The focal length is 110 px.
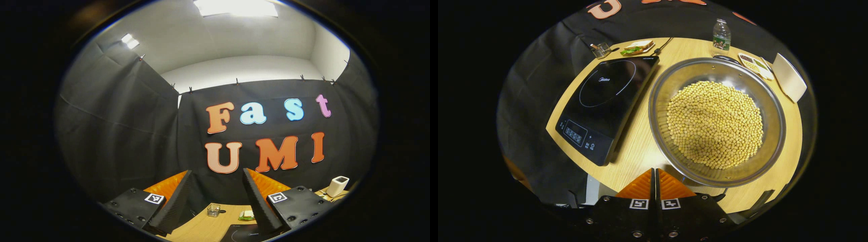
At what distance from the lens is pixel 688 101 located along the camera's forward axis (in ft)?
0.683

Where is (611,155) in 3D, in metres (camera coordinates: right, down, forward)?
(-0.080, 0.068, 0.185)

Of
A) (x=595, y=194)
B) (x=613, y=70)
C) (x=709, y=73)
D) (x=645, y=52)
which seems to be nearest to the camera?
(x=709, y=73)

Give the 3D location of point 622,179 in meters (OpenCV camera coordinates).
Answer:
(-0.068, 0.139, 0.199)

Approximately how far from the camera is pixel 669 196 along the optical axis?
0.243 feet

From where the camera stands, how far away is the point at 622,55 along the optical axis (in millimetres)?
389

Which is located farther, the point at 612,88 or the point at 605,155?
the point at 612,88

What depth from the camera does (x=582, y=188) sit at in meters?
0.994

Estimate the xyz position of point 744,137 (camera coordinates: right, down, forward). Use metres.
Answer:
(0.178, 0.031, 0.153)

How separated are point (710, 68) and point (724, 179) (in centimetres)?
24.2

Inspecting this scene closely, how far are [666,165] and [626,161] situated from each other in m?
0.086

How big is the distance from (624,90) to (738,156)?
0.282 m

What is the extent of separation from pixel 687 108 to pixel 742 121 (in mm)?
126

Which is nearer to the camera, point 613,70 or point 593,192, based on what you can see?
point 613,70

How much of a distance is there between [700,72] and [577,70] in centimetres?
96.8

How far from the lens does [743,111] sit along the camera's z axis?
0.171 m

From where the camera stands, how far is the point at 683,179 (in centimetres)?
17.4

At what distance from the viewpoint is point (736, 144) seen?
154mm

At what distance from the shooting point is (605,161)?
173 mm

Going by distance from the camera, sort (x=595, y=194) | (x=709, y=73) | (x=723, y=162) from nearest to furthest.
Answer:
(x=723, y=162), (x=709, y=73), (x=595, y=194)

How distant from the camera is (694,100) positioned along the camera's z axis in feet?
0.678

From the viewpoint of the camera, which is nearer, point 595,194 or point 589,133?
point 589,133

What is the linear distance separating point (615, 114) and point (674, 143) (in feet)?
0.424
